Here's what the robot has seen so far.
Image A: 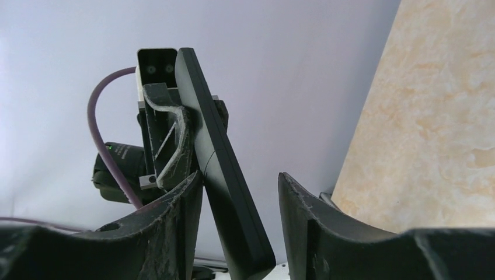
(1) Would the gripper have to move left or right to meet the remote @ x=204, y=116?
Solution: left
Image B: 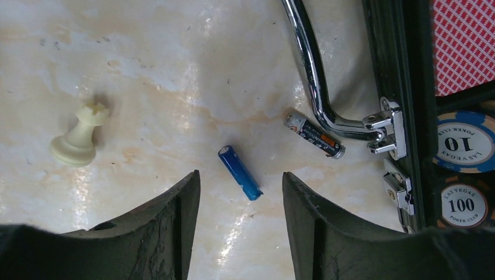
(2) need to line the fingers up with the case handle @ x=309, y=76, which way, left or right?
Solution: right
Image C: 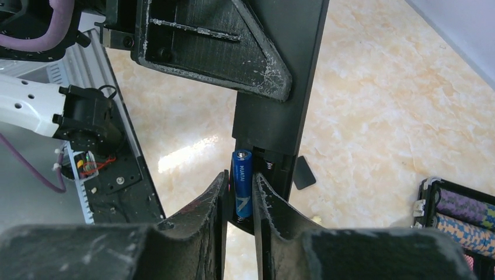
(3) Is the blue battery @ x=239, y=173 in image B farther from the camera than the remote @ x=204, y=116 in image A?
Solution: yes
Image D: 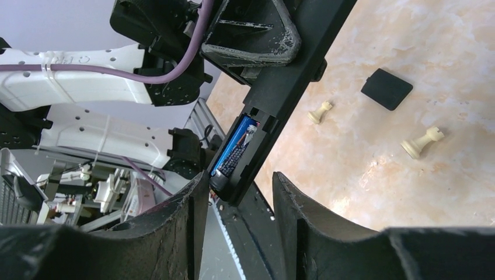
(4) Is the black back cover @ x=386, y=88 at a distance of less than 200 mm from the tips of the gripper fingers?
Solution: no
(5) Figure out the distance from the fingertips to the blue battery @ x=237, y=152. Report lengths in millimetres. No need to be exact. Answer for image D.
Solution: 14 mm
